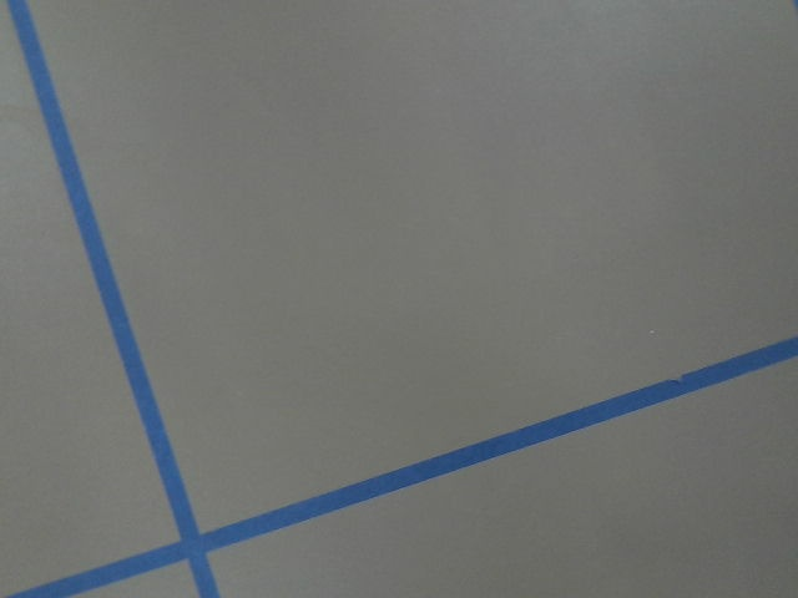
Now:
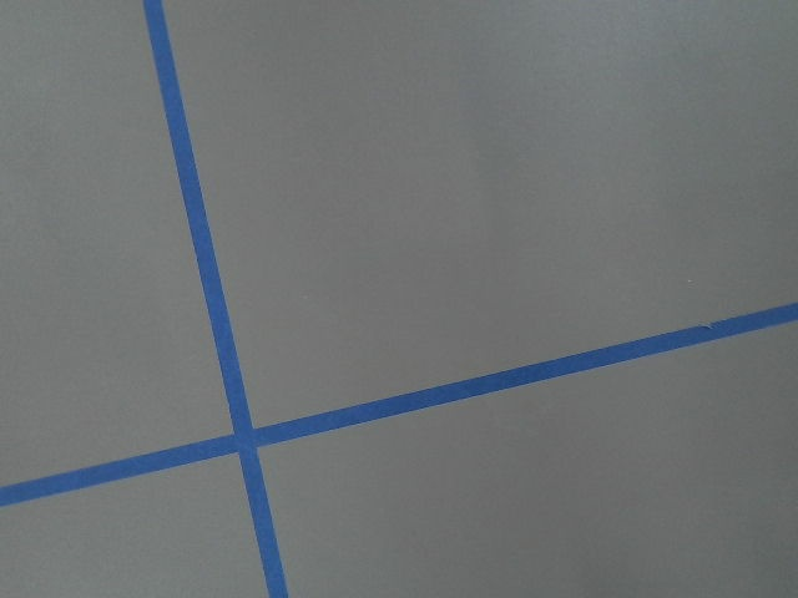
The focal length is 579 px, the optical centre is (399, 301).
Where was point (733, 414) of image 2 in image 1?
[713, 472]
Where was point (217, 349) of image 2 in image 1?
[155, 455]
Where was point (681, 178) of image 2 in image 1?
[632, 223]
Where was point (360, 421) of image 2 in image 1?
[311, 516]
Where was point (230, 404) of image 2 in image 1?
[174, 510]
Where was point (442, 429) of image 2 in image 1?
[397, 516]
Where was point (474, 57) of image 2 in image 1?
[395, 120]
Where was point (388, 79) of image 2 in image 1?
[306, 153]
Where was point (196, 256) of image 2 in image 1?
[124, 361]
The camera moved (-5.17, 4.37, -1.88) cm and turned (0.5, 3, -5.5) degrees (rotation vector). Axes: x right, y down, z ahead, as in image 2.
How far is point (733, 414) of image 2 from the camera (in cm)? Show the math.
In image 1: (713, 472)
Lens distortion: small
Without the rotation = (713, 472) rotated by (-0.5, -3, 5.5) degrees = (658, 500)
Shift in y = 500 - 414 = 86 px
Pixels from centre = 500 - 301 = 199 px
Depth = (focal length · move down - pixels from centre · move ahead) / shift = (579 · 4.37 - 199 · (-1.88)) / 86 = (2530.23 - (-374.12)) / 86 = 2904.35 / 86 = 33.8 cm
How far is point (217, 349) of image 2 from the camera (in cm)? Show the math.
In image 1: (155, 455)
Lens distortion: small
Without the rotation = (155, 455) rotated by (-0.5, -3, 5.5) degrees = (103, 438)
Shift in x = 103 - 217 = -114 px
Pixels from centre = 103 - 399 = -296 px
Depth = (focal length · move right - pixels from centre · move ahead) / shift = (579 · (-5.17) - (-296) · (-1.88)) / (-114) = (-2993.43 - 556.48) / (-114) = -3549.91 / (-114) = 31.1 cm
